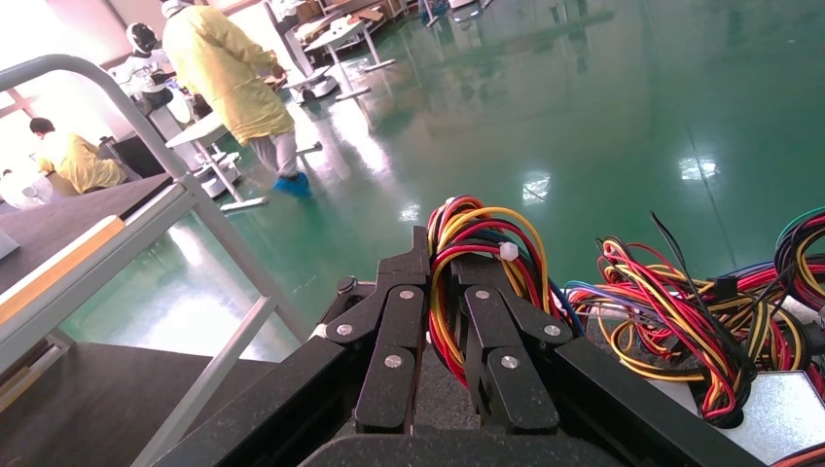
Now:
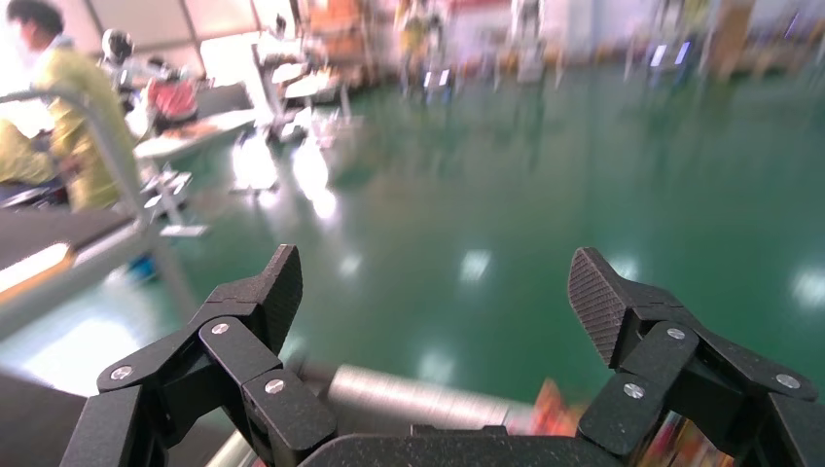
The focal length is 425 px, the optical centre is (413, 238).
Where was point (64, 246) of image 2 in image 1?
[114, 215]
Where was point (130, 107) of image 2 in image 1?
[170, 96]
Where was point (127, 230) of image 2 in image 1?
[169, 189]
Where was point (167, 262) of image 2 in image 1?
[213, 216]
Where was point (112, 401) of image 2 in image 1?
on the gripper
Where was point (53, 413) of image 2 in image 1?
[164, 376]
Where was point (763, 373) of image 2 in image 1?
on the gripper
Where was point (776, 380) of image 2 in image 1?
on the gripper
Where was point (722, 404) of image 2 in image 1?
on the gripper
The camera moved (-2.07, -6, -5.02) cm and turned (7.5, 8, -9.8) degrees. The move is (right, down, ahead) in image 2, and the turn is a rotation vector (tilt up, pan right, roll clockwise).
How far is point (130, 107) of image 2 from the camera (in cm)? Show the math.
In image 1: (170, 96)
Lens distortion: small
Corrected for the turn = (170, 96) rotated by (-7.5, -8, 9.8) degrees = (123, 100)
Shift in x = 123 - 130 = -7 px, too small to triangulate
Depth by eye ≈ 369.5 cm
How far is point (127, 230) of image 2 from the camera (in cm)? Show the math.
In image 1: (169, 189)
Lens distortion: small
Corrected for the turn = (169, 189) rotated by (-7.5, -8, 9.8) degrees = (96, 193)
Shift in y = 193 - 230 = -37 px
Pixels from centre = 193 - 238 = -45 px
Depth = (focal length * move down - pixels from centre * move ahead) / shift = (425 * (-6) - (-45) * (-5.02)) / (-37) = (-2550 - 225.9) / (-37) = -2775.9 / (-37) = 75.0 cm
